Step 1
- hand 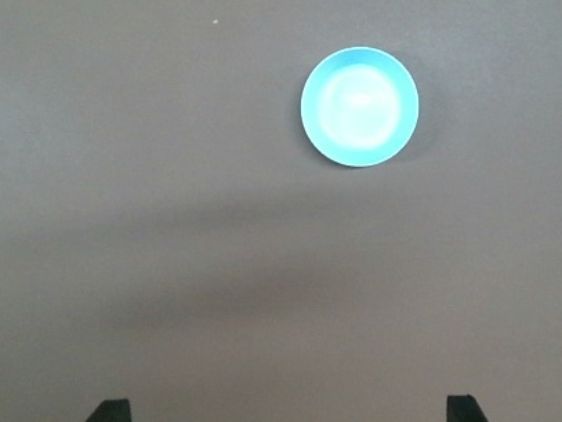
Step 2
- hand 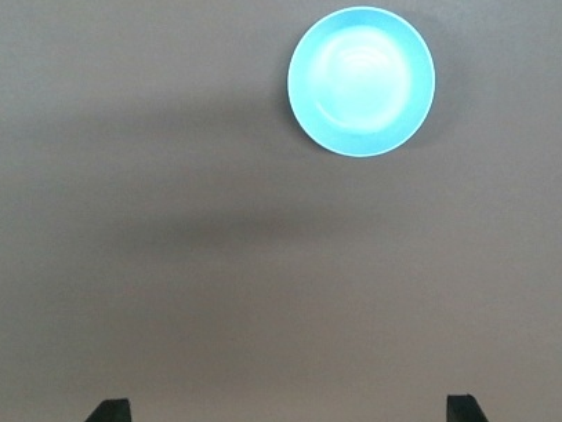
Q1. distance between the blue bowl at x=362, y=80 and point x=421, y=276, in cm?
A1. 20.1 cm

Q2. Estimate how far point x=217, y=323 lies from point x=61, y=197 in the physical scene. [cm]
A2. 19.9 cm

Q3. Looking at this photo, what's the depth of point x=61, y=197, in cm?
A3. 54.1 cm

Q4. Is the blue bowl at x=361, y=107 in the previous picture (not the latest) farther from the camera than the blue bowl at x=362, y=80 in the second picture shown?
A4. Yes

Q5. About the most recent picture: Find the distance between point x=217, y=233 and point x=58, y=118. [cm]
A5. 18.3 cm

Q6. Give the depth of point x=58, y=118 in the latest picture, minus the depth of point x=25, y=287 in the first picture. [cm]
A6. -15.2 cm

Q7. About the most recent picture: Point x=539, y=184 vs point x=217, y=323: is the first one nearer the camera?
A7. Yes

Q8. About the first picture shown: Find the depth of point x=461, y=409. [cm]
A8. 13.4 cm

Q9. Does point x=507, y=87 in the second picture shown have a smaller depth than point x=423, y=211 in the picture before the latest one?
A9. Yes

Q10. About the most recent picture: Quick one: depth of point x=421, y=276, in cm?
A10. 52.4 cm

